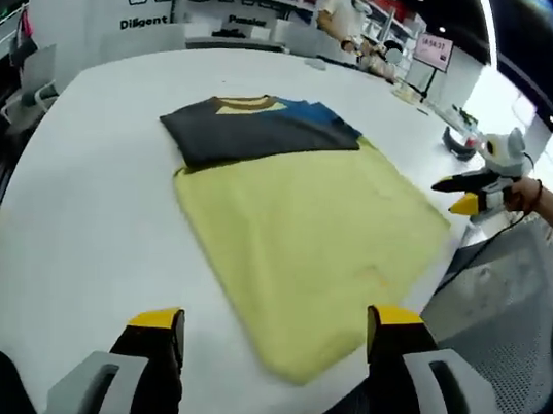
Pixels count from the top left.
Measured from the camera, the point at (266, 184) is 24.7 cm away.
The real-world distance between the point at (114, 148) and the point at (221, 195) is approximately 18.2 cm.
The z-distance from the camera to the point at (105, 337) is 10.4 cm.
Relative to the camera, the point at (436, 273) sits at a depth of 22.4 cm.
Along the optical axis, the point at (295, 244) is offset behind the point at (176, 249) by 3.2 cm.
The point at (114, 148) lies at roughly 23.5 cm from the camera.
